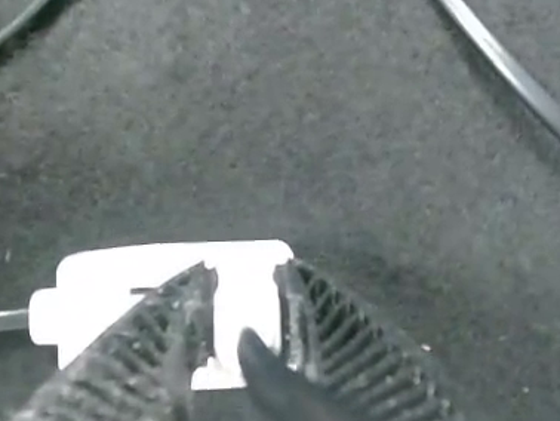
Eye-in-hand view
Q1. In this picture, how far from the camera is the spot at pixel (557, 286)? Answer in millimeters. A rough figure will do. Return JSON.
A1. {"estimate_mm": 155}

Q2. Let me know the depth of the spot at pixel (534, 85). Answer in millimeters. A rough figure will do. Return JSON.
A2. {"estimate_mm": 155}

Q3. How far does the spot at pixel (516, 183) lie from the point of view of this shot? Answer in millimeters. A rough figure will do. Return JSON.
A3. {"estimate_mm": 156}

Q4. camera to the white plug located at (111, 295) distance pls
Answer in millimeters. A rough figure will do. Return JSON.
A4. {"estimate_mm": 138}

